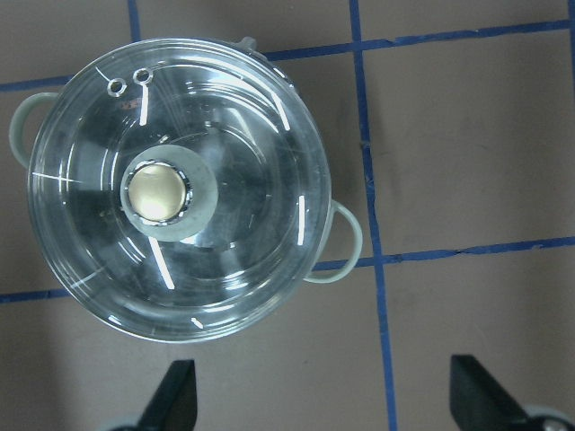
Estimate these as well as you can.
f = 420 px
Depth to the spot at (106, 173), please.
369 millimeters.

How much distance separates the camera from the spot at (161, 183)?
274 millimeters.

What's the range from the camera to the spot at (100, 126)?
356 millimeters.

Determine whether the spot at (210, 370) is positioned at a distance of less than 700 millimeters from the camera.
Yes.

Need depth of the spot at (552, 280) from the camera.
467 millimeters.

